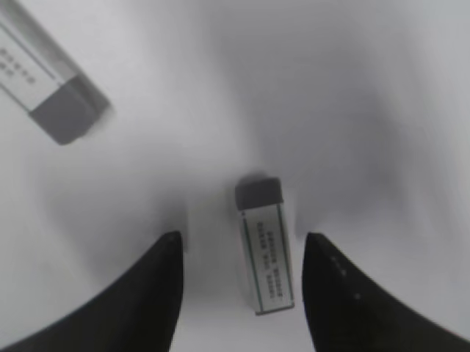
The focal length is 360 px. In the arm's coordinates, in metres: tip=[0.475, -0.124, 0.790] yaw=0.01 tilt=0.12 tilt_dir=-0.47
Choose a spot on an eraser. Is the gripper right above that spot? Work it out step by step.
Eraser: pixel (264, 246)
Going straight down, the gripper lands at: (238, 246)
Gap right in the picture ~ 0.010 m
Gap up in the picture ~ 0.000 m
Picture right, in the arm's axes = (cos(yaw), sin(yaw)) = (cos(0.01), sin(0.01)) = (1.000, 0.010)
Picture up, in the arm's axes = (-sin(yaw), cos(yaw)) = (-0.010, 1.000)
Move = gap right * picture right + gap up * picture up = 0.010 * (1.000, 0.010) + 0.000 * (-0.010, 1.000) = (0.010, 0.000) m
Target = tip + move = (0.475, -0.124) + (0.010, 0.000) = (0.485, -0.124) m
Length of the move = sqrt(0.010**2 + 0.000**2) = 0.010 m
Lined up (within 0.02 m)? 0.010 < 0.02, so yes
